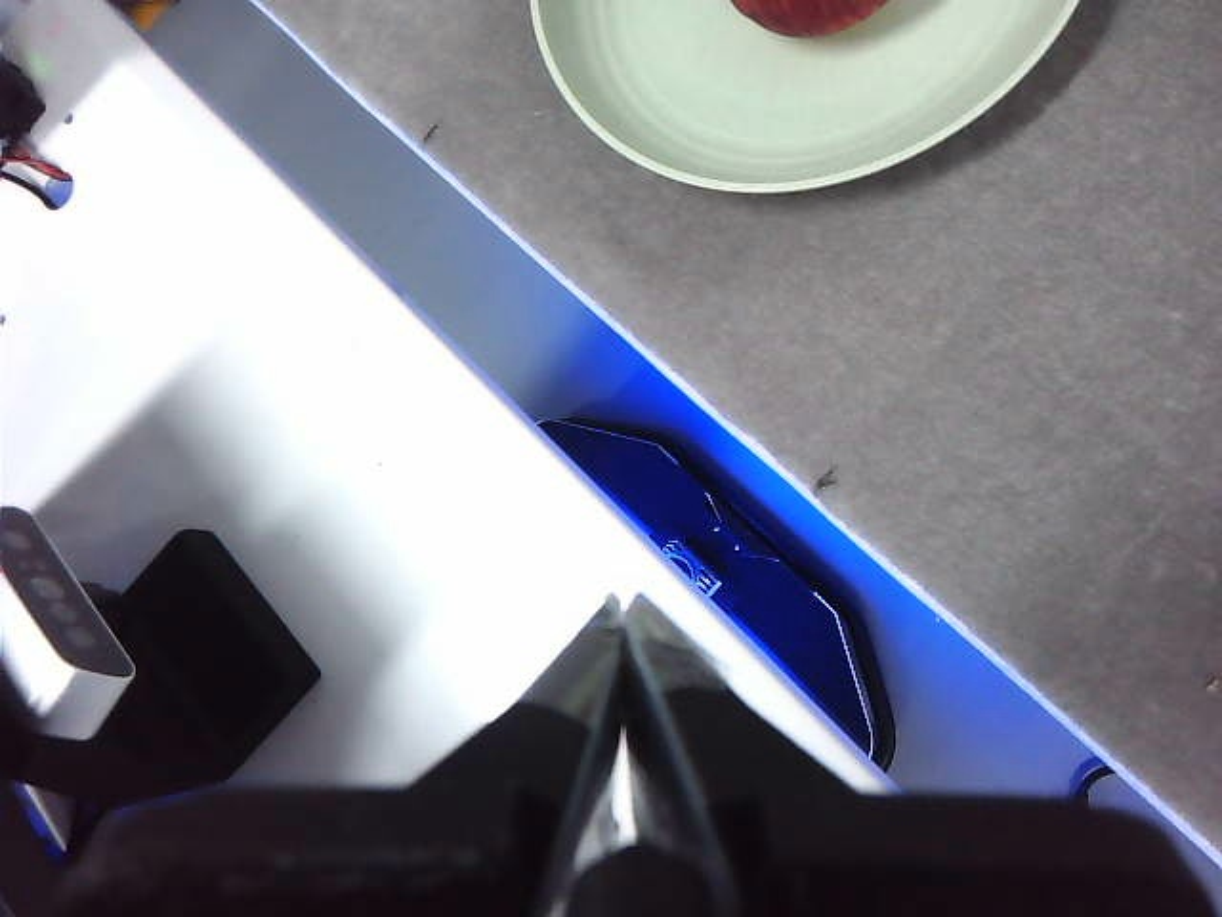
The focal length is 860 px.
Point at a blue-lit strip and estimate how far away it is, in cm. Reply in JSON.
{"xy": [688, 518], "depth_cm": 99.5}
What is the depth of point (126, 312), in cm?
40.8
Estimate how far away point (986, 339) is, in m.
0.29
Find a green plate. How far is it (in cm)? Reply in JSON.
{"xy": [764, 106], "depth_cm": 31.9}
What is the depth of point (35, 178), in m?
0.44
